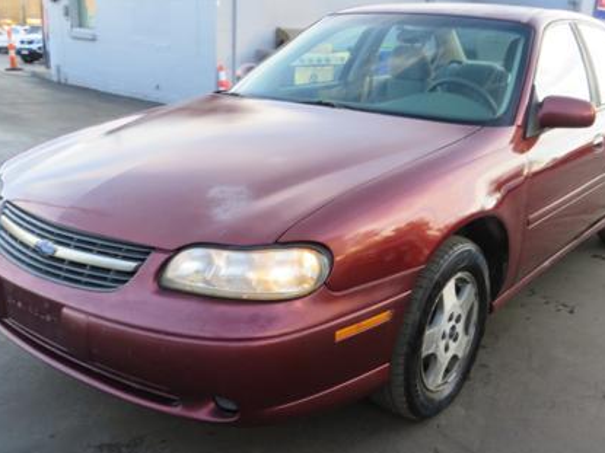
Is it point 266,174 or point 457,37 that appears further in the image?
point 457,37

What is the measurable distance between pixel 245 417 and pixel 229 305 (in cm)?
36

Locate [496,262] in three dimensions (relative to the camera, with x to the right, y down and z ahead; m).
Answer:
(0.85, 0.16, 2.84)

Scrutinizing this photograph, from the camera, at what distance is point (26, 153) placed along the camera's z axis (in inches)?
116

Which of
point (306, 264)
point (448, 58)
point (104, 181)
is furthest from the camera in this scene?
point (448, 58)

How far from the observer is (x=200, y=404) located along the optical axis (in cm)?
202

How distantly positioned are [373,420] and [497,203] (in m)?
0.99

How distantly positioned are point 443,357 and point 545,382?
2.32ft

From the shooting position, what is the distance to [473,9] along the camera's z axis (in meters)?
3.43

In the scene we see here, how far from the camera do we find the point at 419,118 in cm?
284

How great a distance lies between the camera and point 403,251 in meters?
2.17

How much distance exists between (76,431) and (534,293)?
2.70m

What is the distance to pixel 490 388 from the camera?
9.48 feet

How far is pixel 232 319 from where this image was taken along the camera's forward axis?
1.88 meters

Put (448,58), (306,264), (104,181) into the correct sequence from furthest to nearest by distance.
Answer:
(448,58)
(104,181)
(306,264)

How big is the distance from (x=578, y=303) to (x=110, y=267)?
2.86 metres

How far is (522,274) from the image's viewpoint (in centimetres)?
305

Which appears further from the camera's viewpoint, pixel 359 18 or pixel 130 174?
pixel 359 18

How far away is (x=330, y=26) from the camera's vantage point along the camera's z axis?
3772 mm

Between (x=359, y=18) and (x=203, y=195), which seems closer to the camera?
(x=203, y=195)

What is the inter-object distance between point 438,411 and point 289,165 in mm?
1147

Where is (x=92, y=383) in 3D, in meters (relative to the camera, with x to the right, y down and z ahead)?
(-0.67, 0.50, 2.17)

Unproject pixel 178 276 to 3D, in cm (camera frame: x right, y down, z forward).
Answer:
(-36, 14, 196)
